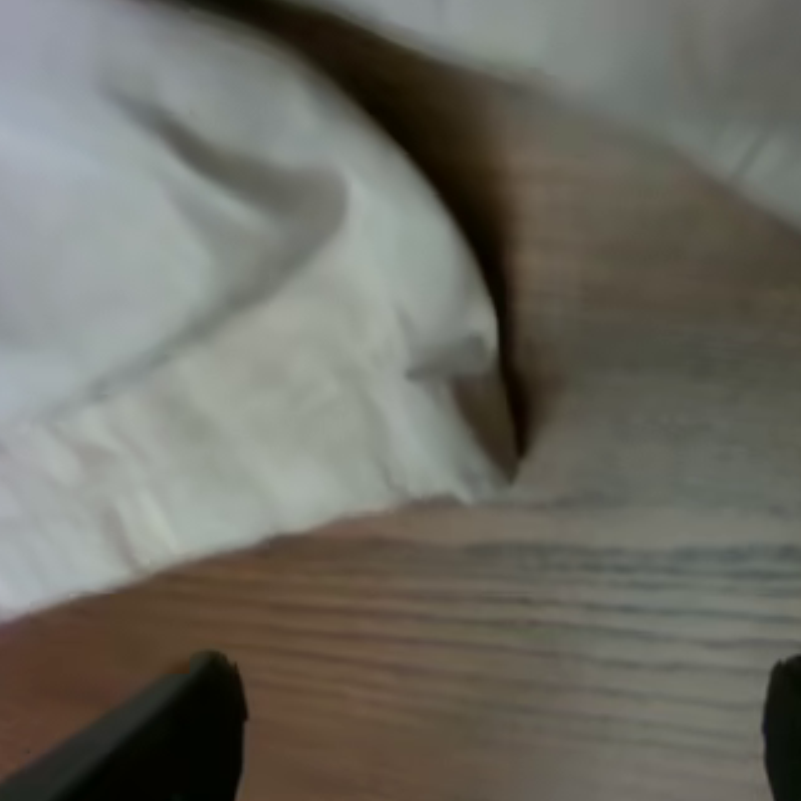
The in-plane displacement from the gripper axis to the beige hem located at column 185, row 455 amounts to 8 centimeters to the left and 3 centimeters down.
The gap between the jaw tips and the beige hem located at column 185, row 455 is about 15 centimeters.
